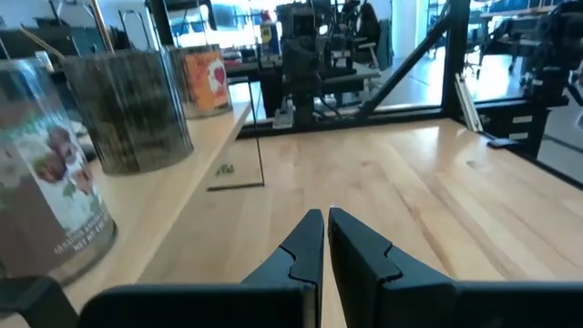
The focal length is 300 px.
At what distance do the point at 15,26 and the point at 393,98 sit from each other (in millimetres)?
5079

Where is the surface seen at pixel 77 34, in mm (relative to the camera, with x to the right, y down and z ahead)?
(-2833, -1744, 3824)

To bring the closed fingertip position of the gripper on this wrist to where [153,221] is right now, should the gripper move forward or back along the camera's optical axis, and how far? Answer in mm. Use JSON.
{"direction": "forward", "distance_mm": 52}

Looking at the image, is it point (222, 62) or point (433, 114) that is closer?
point (222, 62)

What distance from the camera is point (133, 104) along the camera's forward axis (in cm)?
21.0

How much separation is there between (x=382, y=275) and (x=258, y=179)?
18.71 inches

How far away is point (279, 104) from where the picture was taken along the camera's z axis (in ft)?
3.52

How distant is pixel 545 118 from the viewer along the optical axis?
2.359 feet

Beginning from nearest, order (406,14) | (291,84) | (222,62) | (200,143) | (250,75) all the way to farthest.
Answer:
(200,143)
(222,62)
(291,84)
(250,75)
(406,14)

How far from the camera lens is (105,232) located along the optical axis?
0.15 meters

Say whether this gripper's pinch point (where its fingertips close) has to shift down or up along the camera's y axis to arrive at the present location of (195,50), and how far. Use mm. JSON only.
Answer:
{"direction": "up", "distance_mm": 157}

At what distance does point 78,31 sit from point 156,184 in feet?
16.00

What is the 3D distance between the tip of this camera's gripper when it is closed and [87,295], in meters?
0.10

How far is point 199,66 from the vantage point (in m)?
0.35

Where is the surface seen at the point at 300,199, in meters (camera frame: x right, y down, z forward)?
(0.009, 0.049, 0.454)

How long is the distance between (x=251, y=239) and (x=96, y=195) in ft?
0.83

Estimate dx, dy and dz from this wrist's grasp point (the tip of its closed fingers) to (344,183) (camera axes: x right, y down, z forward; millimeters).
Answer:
(73, 8, 374)

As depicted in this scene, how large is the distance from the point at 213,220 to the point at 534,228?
1.323ft

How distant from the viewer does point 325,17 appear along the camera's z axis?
1.914ft

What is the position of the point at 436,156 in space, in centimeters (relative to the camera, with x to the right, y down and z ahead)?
(26.2, -2.0, 53.8)

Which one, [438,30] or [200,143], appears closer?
[200,143]

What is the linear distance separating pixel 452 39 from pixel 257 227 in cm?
59.9

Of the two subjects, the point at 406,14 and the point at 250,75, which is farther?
the point at 406,14

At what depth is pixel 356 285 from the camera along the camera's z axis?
0.07 metres

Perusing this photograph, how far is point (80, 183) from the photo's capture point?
130 millimetres

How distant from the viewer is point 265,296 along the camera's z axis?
1.38 inches

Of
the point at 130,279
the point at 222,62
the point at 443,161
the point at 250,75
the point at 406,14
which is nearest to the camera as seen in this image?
the point at 130,279
